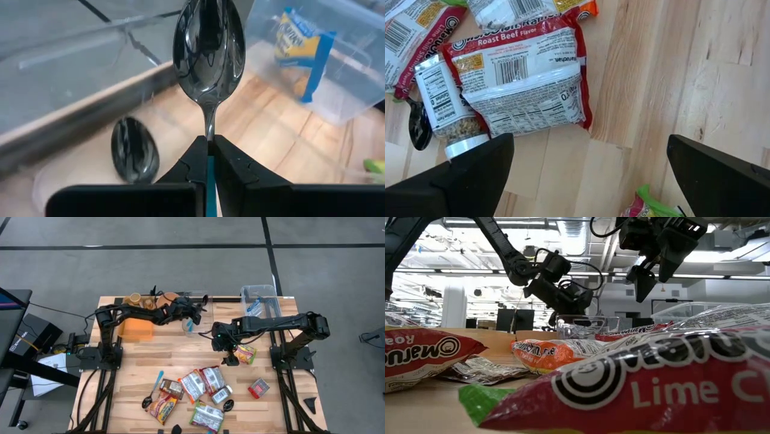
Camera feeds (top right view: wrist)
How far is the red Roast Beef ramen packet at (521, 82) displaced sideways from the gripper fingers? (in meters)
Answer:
left by 0.052 meters
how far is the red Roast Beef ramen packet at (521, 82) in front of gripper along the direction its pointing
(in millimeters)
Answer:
91 millimeters
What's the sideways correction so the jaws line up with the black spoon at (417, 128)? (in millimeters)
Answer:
left by 184 millimeters
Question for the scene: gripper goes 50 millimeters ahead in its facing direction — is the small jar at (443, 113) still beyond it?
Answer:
yes
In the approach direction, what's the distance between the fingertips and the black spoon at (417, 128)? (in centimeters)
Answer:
13.5 centimeters
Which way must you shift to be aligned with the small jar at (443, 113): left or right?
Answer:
left
